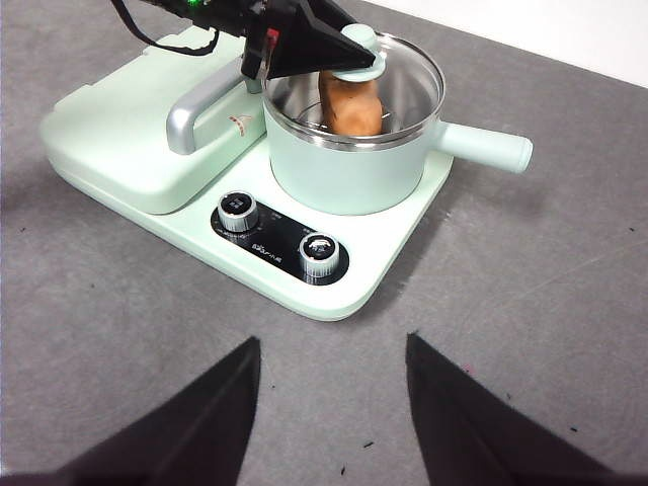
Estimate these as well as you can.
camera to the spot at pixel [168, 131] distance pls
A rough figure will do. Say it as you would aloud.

Three hundred ninety-eight millimetres

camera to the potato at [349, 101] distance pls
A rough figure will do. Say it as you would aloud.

Three hundred ninety-two millimetres

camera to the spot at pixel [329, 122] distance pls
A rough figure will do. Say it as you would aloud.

Four hundred sixteen millimetres

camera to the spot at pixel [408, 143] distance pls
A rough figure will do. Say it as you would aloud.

Three hundred sixty-six millimetres

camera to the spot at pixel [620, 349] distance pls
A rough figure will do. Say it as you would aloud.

Four hundred five millimetres

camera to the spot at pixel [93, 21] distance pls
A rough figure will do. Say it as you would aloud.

Seven hundred five millimetres

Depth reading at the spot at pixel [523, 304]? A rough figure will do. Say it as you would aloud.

Four hundred thirty millimetres

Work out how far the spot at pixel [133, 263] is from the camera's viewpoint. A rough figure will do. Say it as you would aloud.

Four hundred forty-four millimetres

